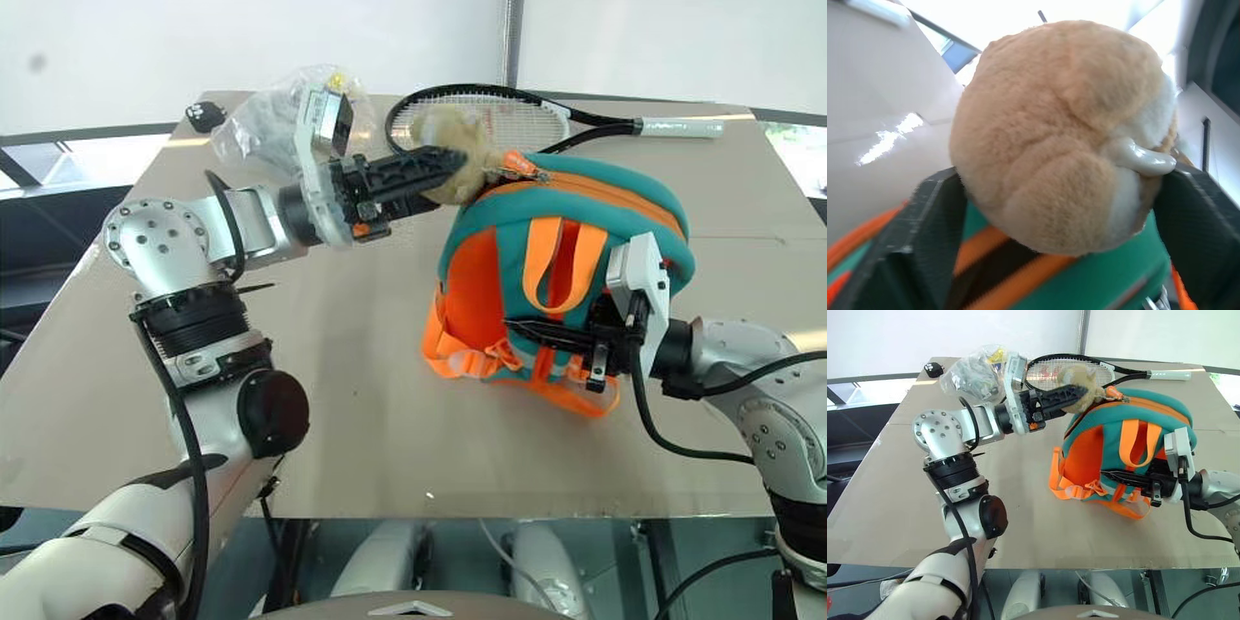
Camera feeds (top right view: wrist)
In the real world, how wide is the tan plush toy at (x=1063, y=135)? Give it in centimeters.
Something like 7.4cm.
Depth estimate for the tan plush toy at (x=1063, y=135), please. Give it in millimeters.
It's 72mm away.
